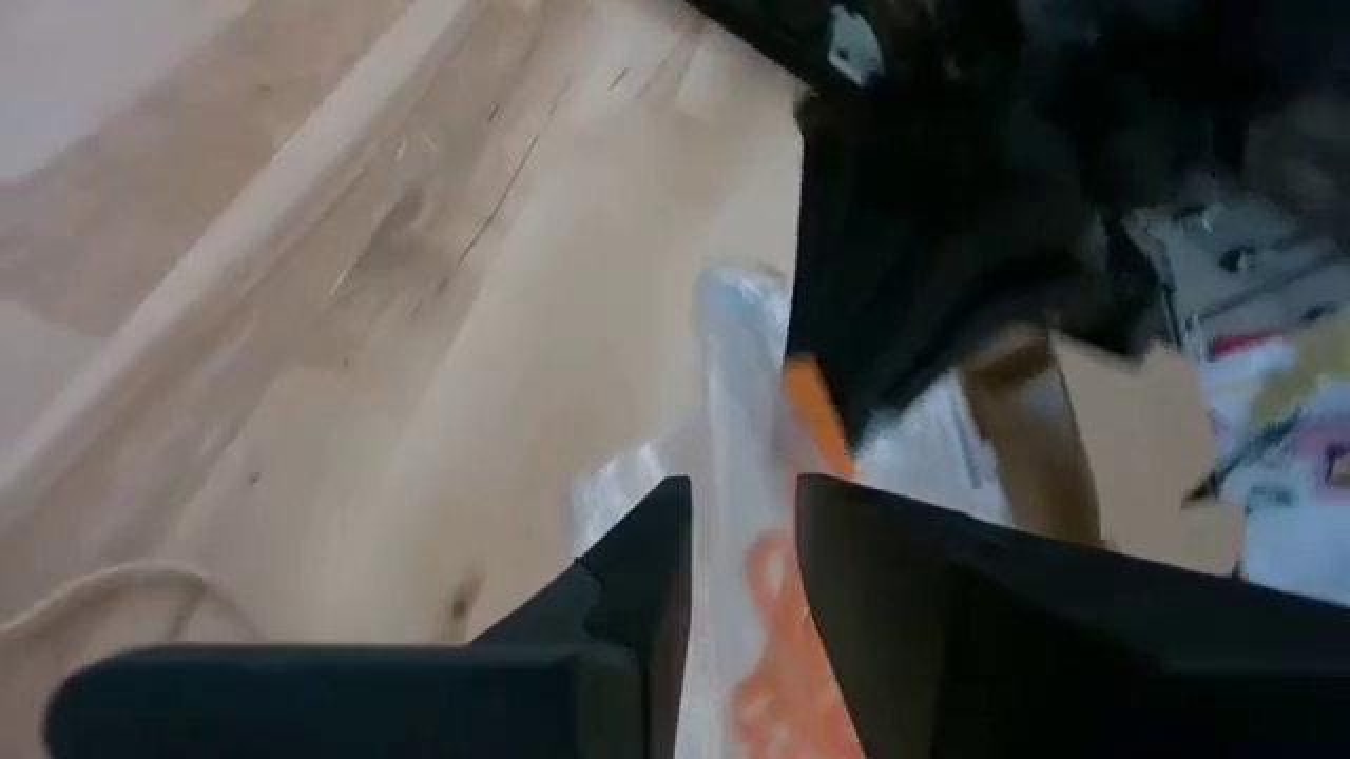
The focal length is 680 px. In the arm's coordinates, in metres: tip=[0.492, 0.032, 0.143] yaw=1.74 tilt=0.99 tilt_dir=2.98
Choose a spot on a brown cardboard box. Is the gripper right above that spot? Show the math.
Brown cardboard box: pixel (1089, 420)
Where the gripper would land: (512, 651)
Error right in the picture: about 0.253 m
Error up in the picture: about 0.118 m
Picture right, in the arm's axes = (cos(yaw), sin(yaw)) = (cos(1.74), sin(1.74)) = (-0.168, 0.986)
Picture up, in the arm's axes = (-sin(yaw), cos(yaw)) = (-0.986, -0.168)
Move = error right * picture right + error up * picture up = 0.253 * (-0.168, 0.986) + 0.118 * (-0.986, -0.168) = (-0.159, 0.230) m
Target = tip + move = (0.492, 0.032) + (-0.159, 0.230) = (0.333, 0.262) m
Distance to move = sqrt((-0.159)^2 + 0.230^2) = 0.280 m
Lined up (within 0.02 m)? 0.280 >= 0.02, so no
